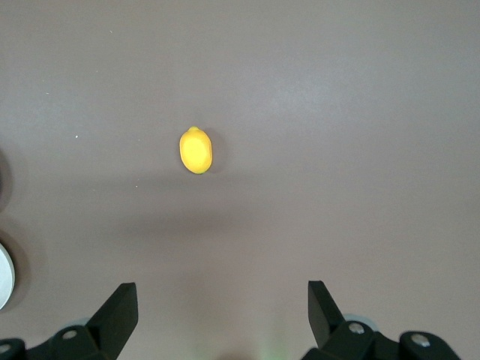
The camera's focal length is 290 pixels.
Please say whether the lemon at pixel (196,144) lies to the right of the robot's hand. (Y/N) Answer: N
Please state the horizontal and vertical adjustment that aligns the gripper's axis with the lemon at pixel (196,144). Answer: left: 0.070 m, up: 0.084 m
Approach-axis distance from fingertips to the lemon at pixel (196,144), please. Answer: ~0.387 m
